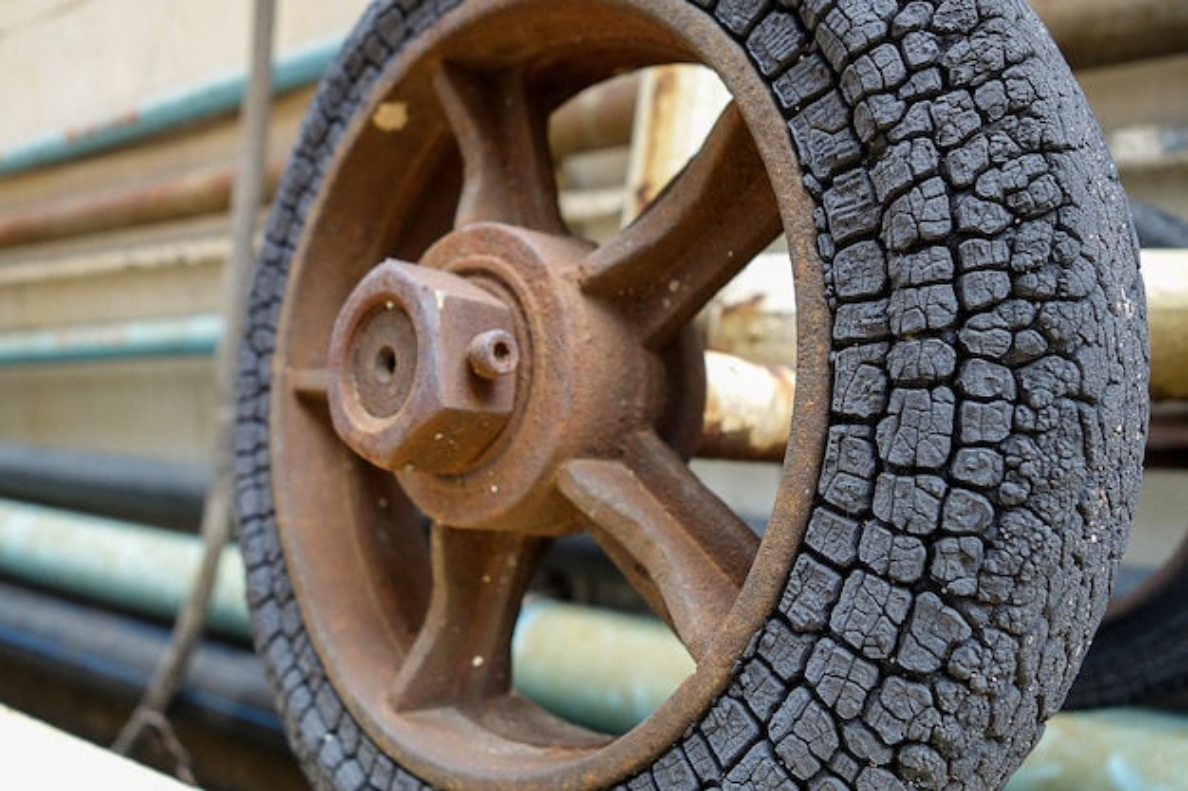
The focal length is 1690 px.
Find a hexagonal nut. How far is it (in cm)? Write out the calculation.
Position in the image: (418, 370)
Endpoints: (410, 264), (424, 471)
Apparent span = √((424 - 410)² + (471 - 264)²) = 207 px
Actual span ≈ 6.2 cm
Depth = focal length · actual span / apparent span = 1690 · 6.2 / 207 = 50.6 cm
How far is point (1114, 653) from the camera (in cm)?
64.2
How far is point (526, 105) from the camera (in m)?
0.58
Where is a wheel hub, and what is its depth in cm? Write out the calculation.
Position in the image: (486, 376)
Endpoints: (331, 353), (661, 403)
Apparent span = √((661 - 331)² + (403 - 353)²) = 334 px
Actual span ≈ 10.2 cm
Depth = focal length · actual span / apparent span = 1690 · 10.2 / 334 = 51.6 cm
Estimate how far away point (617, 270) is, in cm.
51.8
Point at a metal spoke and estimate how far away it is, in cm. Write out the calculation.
Position in the image: (689, 236)
Endpoints: (629, 310), (758, 152)
Apparent span = √((758 - 629)² + (310 - 152)²) = 204 px
Actual span ≈ 6.2 cm
Depth = focal length · actual span / apparent span = 1690 · 6.2 / 204 = 51.4 cm
